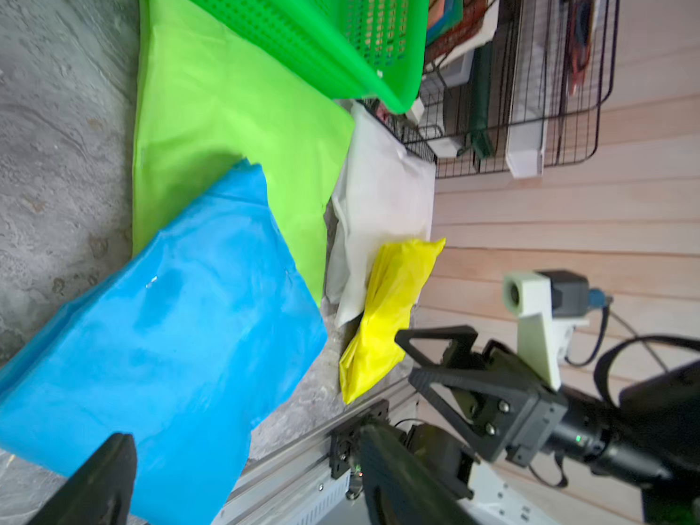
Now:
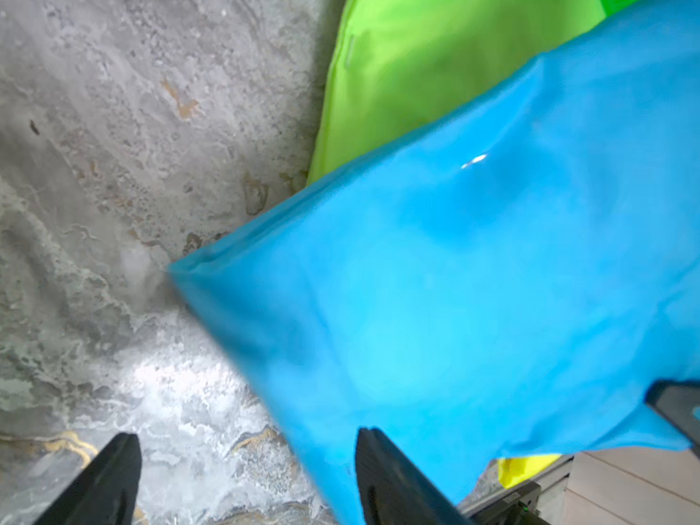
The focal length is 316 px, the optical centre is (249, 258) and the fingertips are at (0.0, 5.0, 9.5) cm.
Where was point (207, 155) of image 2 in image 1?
[59, 230]
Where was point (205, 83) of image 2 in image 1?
[50, 189]
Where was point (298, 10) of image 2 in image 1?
[108, 132]
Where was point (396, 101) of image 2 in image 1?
[181, 185]
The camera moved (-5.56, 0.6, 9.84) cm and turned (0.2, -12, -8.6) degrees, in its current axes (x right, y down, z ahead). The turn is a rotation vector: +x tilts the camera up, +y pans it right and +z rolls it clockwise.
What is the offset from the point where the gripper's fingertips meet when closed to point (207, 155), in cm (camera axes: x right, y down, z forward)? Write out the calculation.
Match in image 1: (59, 230)
Lens distortion: small
Without the rotation = (59, 230) rotated by (-0.2, 12, 8.6) degrees = (145, 213)
Disparity in x = 145 - 207 = -62 px
Pixels from centre = 145 - 249 = -104 px
Depth = (focal length · move right - pixels from centre · move ahead) / disparity = (316 · (-5.56) - (-104) · 9.84) / (-62) = (-1756.96 - (-1023.36)) / (-62) = -733.6 / (-62) = 11.8 cm
Right of the camera ≈ -1.6 cm
Down from the camera ≈ -3.6 cm
Offset = (right, down, depth) - fingertips = (-1.6, -3.6, 11.8) - (0.0, 5.0, 9.5) = (-1.6, -8.6, 2.3) cm
Between the fingers? no
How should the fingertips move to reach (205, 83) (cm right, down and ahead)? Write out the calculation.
Match in image 1: (50, 189)
Lens distortion: small
Without the rotation = (50, 189) rotated by (-0.2, 12, 8.6) degrees = (143, 175)
Disparity in y = 175 - 83 = 92 px
Pixels from centre = 175 - 258 = -83 px
Depth = (focal length · move down - pixels from centre · move ahead) / disparity = (316 · 0.6 - (-83) · 9.84) / 92 = (189.6 - (-816.72)) / 92 = 1006.32 / 92 = 10.9 cm
Right of the camera ≈ -1.5 cm
Down from the camera ≈ -5.6 cm
Offset = (right, down, depth) - fingertips = (-1.5, -5.6, 10.9) - (0.0, 5.0, 9.5) = (-1.5, -10.6, 1.4) cm
Between the fingers? no
